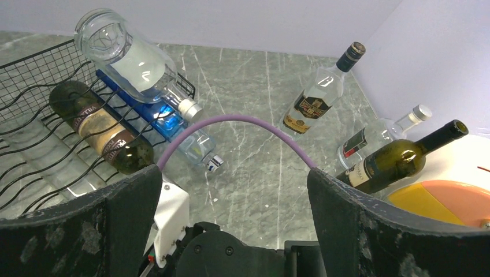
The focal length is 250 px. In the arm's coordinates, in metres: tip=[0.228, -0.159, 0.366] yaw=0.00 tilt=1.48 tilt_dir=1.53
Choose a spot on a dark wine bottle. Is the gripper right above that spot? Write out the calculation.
Dark wine bottle: pixel (75, 102)
Spot straight below the gripper: (187, 233)
Error right in the picture ≈ -0.210 m
Error up in the picture ≈ 0.224 m
Picture right, in the arm's axes = (cos(yaw), sin(yaw)) = (cos(0.00), sin(0.00)) = (1.000, 0.000)
Picture up, in the arm's axes = (-sin(yaw), cos(yaw)) = (0.000, 1.000)
Move = error right * picture right + error up * picture up = -0.210 * (1.000, 0.000) + 0.224 * (0.000, 1.000) = (-0.210, 0.224) m
New position = tip + move = (0.228, -0.159) + (-0.210, 0.224) = (0.018, 0.065) m
Distance to move = sqrt((-0.210)^2 + 0.224^2) = 0.307 m
Lined up (within 0.02 m)? 0.307 >= 0.02, so no
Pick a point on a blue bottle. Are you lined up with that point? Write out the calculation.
Blue bottle: pixel (198, 146)
Spot straight below the gripper: (187, 233)
Error right in the picture ≈ 0.013 m
Error up in the picture ≈ 0.180 m
Picture right, in the arm's axes = (cos(yaw), sin(yaw)) = (cos(0.00), sin(0.00)) = (1.000, 0.000)
Picture up, in the arm's axes = (-sin(yaw), cos(yaw)) = (0.000, 1.000)
Move = error right * picture right + error up * picture up = 0.013 * (1.000, 0.000) + 0.180 * (0.000, 1.000) = (0.013, 0.180) m
New position = tip + move = (0.228, -0.159) + (0.013, 0.180) = (0.241, 0.021) m
Distance to move = sqrt(0.013^2 + 0.180^2) = 0.180 m
Lined up (within 0.02 m)? 0.180 >= 0.02, so no
